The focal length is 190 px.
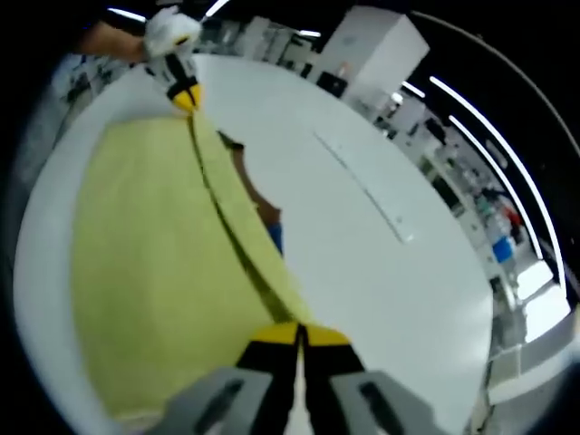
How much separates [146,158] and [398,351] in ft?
1.21

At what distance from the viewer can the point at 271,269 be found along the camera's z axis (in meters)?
0.14

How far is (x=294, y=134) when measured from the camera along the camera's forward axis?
0.34 metres

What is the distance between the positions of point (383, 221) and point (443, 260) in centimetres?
20.7

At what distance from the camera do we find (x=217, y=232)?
0.494ft

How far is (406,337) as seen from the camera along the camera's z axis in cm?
17.8

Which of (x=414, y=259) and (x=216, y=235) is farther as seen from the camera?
(x=414, y=259)

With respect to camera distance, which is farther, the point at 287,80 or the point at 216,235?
the point at 287,80

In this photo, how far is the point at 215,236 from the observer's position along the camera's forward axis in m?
0.15

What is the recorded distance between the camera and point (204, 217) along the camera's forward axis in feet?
0.51

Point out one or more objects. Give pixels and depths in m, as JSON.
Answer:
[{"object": "garment", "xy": [154, 263], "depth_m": 0.114}, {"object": "table", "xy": [381, 272], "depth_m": 0.220}]

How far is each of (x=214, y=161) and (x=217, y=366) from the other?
201 mm

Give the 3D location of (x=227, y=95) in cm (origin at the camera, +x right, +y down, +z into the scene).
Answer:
(-17.4, -34.1, 35.6)

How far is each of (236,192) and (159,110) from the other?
276 mm

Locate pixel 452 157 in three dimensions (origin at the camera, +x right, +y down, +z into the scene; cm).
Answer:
(419.6, -206.2, 356.8)

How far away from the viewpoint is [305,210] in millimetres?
224

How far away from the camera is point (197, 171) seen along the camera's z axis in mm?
180

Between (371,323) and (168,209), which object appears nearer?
(168,209)
